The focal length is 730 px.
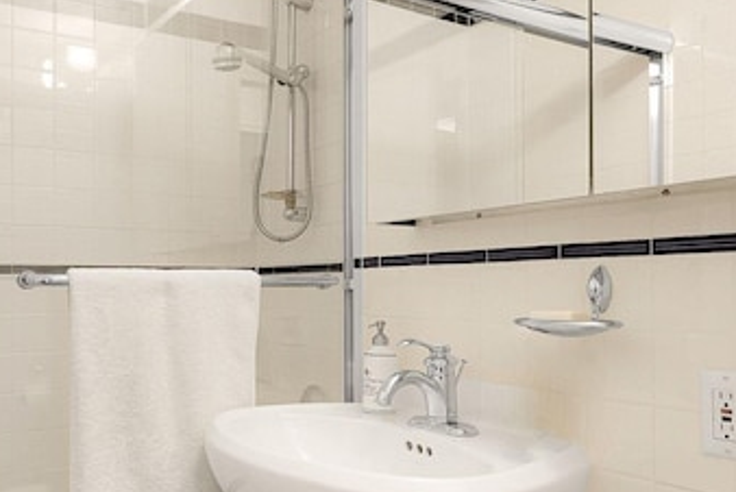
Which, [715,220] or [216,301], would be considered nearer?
[715,220]

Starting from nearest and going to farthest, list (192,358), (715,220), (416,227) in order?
(715,220) < (192,358) < (416,227)

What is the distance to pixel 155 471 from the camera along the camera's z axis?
122 centimetres

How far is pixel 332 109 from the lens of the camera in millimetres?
1605

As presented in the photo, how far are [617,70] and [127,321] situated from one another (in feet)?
2.85

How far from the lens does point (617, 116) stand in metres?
1.14

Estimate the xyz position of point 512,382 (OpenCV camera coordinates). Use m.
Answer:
(0.25, 0.24, 1.31)

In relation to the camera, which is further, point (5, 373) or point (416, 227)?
point (416, 227)

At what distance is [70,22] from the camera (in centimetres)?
123

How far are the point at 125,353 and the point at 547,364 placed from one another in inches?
28.2

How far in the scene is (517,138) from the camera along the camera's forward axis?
4.34 ft

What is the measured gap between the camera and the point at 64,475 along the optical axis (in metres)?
1.18

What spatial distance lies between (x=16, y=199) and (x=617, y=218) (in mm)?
957

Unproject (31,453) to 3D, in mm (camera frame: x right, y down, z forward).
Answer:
(-578, 357, 1182)

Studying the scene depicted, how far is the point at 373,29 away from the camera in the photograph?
1.65 meters

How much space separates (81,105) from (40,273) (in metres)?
0.30

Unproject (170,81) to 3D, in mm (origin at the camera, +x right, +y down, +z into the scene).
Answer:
(-366, -301, 1344)

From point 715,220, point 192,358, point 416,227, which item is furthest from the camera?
point 416,227

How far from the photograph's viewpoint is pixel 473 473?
3.74ft

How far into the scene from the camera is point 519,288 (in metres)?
1.31

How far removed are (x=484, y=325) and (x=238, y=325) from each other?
1.50ft

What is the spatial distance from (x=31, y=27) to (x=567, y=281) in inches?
38.4

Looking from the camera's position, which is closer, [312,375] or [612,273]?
[612,273]
